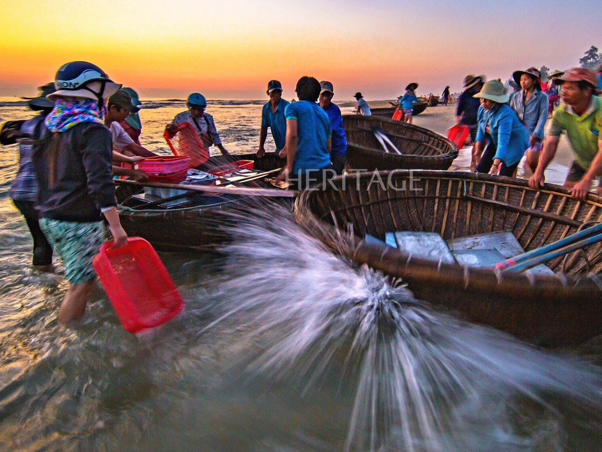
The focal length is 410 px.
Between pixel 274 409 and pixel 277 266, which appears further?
pixel 277 266

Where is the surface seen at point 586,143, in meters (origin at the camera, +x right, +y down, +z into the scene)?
(2.50, -0.73, 3.34)

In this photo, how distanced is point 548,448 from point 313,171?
10.3 ft

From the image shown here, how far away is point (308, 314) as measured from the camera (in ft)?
11.3

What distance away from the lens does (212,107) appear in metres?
59.3

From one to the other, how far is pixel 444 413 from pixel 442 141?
5389mm

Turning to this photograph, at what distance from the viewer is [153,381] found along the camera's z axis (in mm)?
2843

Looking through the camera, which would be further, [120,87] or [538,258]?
[120,87]

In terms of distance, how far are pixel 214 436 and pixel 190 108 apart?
488 centimetres

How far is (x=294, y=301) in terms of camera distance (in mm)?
3706

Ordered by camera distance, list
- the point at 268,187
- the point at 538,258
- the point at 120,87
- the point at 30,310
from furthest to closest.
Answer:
the point at 268,187
the point at 30,310
the point at 120,87
the point at 538,258

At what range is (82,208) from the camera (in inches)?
106

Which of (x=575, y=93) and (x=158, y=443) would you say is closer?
(x=158, y=443)

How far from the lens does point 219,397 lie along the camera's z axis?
105 inches

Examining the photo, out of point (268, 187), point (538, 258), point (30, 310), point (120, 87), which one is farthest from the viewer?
point (268, 187)

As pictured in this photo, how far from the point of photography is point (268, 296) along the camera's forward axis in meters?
3.91

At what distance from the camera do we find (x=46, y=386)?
289 cm

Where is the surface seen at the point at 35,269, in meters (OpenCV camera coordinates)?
(-2.87, 0.46, 4.69)

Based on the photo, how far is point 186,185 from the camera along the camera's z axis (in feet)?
13.4

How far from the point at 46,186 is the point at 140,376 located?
1386 mm

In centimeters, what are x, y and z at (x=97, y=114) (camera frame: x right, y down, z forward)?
(-124, -69, 255)

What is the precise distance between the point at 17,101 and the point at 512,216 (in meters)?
52.9

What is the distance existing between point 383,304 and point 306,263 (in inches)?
39.0
